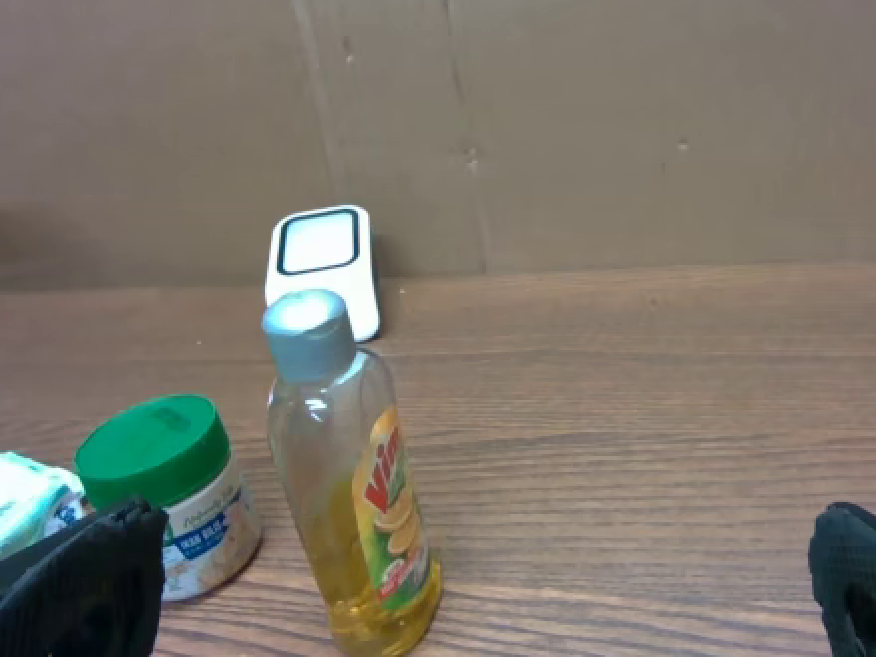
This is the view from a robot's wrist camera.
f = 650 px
Aligning the TCP with the teal packet requires a shift to the left.
Counting only the direction the gripper points, the teal packet is ahead of the jaw tips by 7 inches.
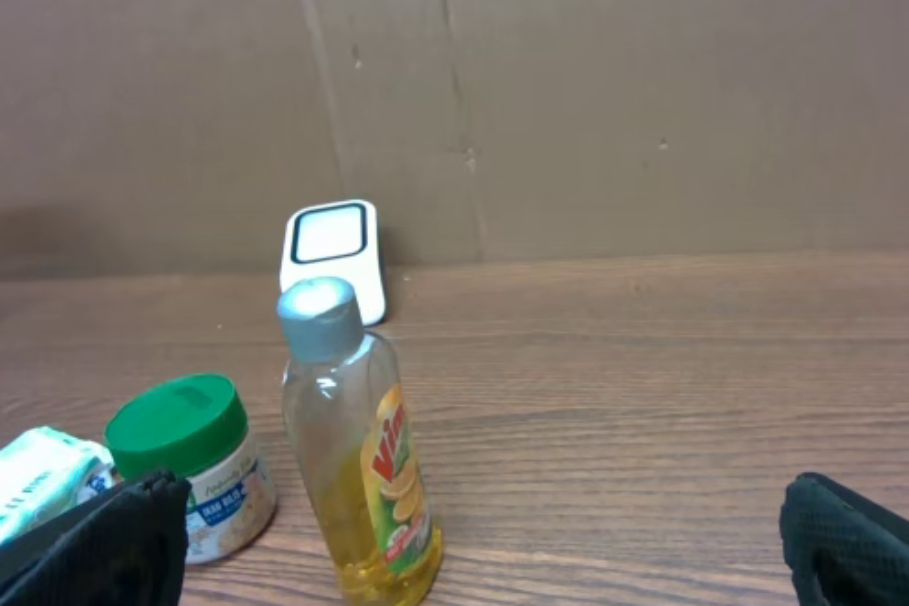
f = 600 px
Aligning the TCP with the teal packet requires a shift to the left.
Counting only the direction the gripper points, the teal packet is ahead of the jaw tips by 7 inches.
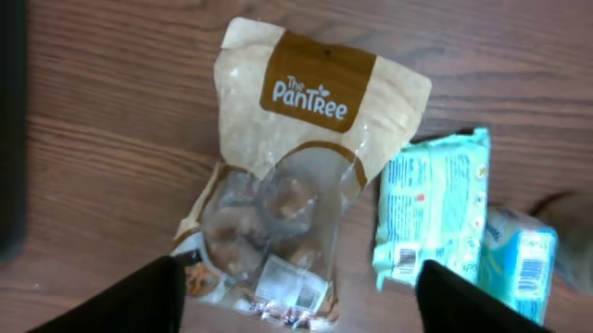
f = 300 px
Aligning the TCP with the teal tissue packet at (520, 244) requires a shift to the right.
Counting only the direction the gripper points, the white label at (289, 285) is ahead of the jaw tips by 4 inches.
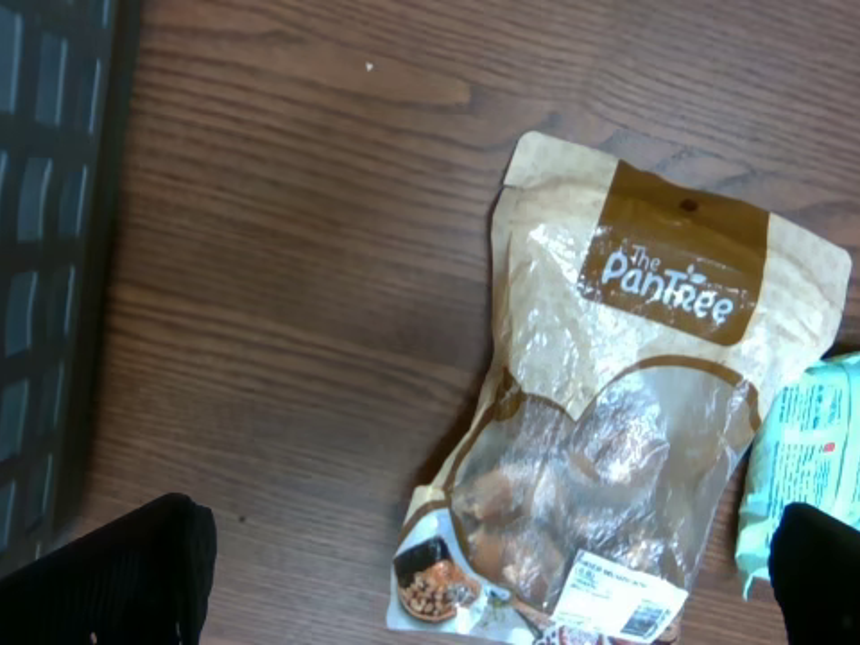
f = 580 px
Aligning the TCP with the tan-and-brown snack pouch requires a shift to the right.
Counting only the direction the gripper points, the tan-and-brown snack pouch is ahead of the jaw tips by 6 inches.
